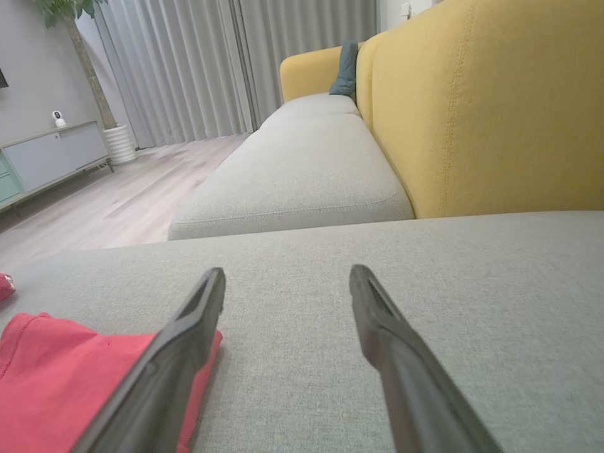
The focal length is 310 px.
Of the surface at column 277, row 104 and the folded garment at column 43, row 384, which one is farther from the camera?
[A] the folded garment at column 43, row 384
[B] the surface at column 277, row 104

[B]

I need to know which is nearer the camera, the surface at column 306, row 416 or the surface at column 425, row 70.
[A] the surface at column 425, row 70
[B] the surface at column 306, row 416

[B]

is the surface at column 346, row 346 more distant from the lens than the surface at column 151, row 399
[A] Yes
[B] No

[A]

Where along the depth axis is the surface at column 304, row 284, counting from the camera?
[A] 0.232 metres
[B] 0.338 metres

[B]

What depth would a depth sensor at the camera report for the surface at column 34, row 104?
[A] 5.024 metres
[B] 2.602 metres

[B]

